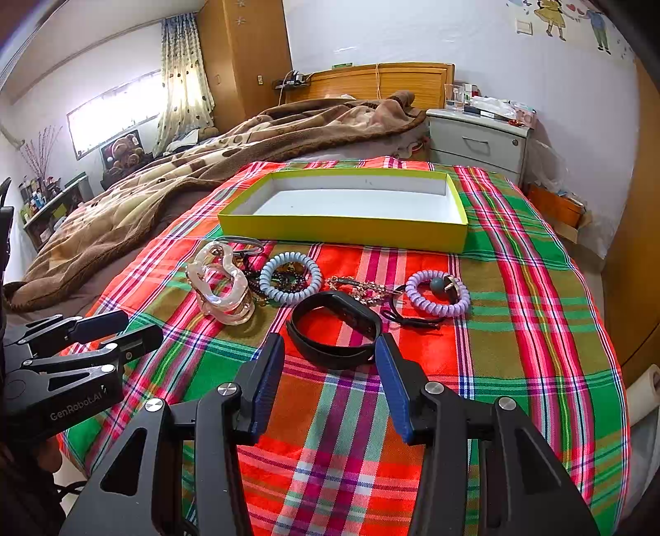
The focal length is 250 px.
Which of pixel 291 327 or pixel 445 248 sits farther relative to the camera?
pixel 445 248

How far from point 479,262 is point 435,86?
129.8 centimetres

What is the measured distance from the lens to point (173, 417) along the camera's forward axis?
0.06 m

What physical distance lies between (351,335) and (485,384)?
10.1cm

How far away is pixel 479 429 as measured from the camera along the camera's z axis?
0.198 ft

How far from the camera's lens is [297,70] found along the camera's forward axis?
5.186 feet

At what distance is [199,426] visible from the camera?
0.06 m

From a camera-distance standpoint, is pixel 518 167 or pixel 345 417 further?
pixel 518 167

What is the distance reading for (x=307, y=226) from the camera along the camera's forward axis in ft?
0.85

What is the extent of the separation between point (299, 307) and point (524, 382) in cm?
17.1

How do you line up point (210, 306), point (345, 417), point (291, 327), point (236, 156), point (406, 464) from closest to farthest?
point (406, 464), point (345, 417), point (291, 327), point (210, 306), point (236, 156)

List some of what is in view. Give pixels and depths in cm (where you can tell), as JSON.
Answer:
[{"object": "grey bead", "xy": [437, 293], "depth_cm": 19.4}, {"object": "bed", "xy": [515, 354], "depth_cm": 14.0}, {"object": "gold-toned chain", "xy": [363, 287]}]

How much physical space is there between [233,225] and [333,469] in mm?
269

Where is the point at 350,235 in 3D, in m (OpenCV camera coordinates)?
(0.022, -0.041, 0.252)

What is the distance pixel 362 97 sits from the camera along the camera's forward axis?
1.33 metres

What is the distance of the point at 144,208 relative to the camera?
1.986 feet

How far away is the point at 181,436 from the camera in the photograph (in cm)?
6.1

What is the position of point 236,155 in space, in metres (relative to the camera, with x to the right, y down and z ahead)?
(-0.252, -0.333, 0.606)
